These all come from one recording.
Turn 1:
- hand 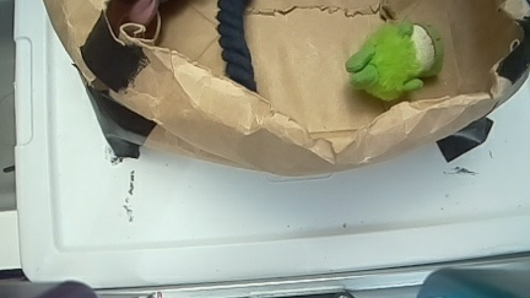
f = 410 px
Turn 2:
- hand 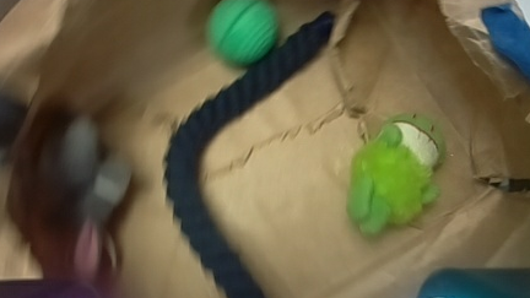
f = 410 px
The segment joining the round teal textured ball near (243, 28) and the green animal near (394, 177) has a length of 4.6 inches.
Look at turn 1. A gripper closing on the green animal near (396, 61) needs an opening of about 2.3 inches.
